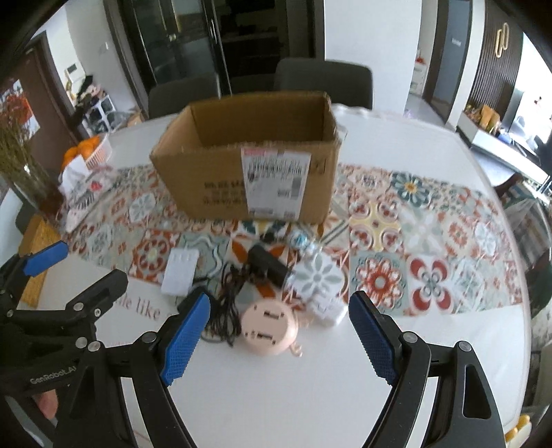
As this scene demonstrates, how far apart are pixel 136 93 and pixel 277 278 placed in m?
2.042

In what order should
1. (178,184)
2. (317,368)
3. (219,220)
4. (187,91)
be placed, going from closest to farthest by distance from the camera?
(317,368) → (178,184) → (219,220) → (187,91)

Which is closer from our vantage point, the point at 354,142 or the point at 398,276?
the point at 398,276

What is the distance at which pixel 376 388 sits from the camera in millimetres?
200

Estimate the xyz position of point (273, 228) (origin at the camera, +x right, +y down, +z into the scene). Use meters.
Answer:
(-0.009, -0.014, 0.335)

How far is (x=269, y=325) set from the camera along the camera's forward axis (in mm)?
226

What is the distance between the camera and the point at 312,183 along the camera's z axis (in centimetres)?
25.5

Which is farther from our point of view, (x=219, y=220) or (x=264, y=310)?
(x=219, y=220)

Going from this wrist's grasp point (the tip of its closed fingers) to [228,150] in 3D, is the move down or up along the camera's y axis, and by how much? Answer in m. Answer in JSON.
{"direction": "up", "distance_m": 0.132}

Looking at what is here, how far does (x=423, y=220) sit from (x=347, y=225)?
152 millimetres

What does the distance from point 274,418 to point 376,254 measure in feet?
0.894

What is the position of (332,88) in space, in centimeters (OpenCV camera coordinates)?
(19.5, -54.7, 62.6)

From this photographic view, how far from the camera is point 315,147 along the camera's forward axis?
0.676 ft

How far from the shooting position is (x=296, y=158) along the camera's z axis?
22.0 centimetres

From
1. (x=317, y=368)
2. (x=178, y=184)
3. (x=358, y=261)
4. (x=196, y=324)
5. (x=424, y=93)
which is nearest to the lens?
(x=196, y=324)

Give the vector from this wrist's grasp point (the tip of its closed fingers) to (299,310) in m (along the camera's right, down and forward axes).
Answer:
(0.026, 0.060, 0.137)

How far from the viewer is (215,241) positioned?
33.0cm

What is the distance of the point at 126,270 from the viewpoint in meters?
0.315

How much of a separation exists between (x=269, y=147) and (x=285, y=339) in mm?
208

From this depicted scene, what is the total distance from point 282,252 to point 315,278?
62mm

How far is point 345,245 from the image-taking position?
30.9 cm

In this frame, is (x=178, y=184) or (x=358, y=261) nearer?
(x=178, y=184)

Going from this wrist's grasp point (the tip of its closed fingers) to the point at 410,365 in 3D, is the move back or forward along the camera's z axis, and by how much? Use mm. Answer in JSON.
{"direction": "back", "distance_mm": 75}

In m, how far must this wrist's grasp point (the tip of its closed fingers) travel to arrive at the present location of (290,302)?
0.153

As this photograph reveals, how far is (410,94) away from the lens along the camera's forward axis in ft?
7.838

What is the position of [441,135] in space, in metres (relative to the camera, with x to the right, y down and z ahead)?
(0.519, -0.326, 0.471)

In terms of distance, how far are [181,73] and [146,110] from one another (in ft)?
1.603
